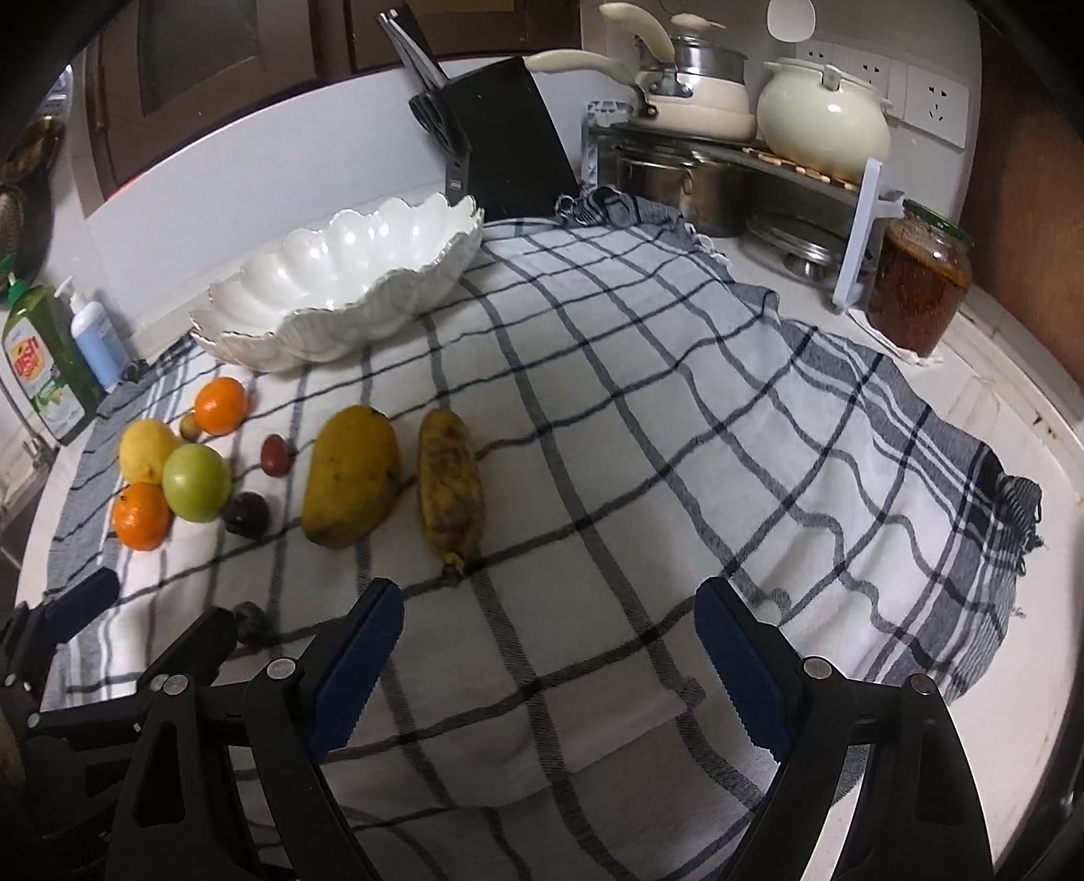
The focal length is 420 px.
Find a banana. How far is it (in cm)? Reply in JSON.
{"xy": [448, 485], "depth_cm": 17.8}
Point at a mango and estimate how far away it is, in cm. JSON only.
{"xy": [349, 475], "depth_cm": 17.6}
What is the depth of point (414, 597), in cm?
17.0
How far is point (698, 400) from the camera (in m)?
0.243
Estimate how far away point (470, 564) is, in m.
0.180
